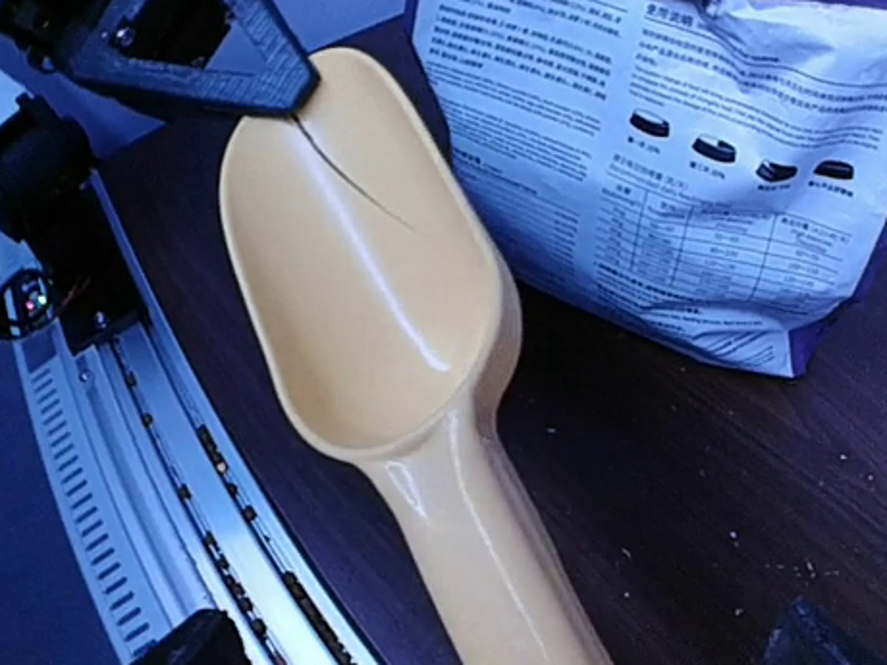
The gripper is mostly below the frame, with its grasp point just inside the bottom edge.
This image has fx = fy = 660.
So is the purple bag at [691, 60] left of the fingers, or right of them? right
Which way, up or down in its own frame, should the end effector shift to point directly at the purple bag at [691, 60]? up
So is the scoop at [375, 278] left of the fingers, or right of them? left
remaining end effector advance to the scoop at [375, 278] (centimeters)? 9.0 cm
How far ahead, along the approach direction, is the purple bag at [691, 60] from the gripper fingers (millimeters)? 196 mm
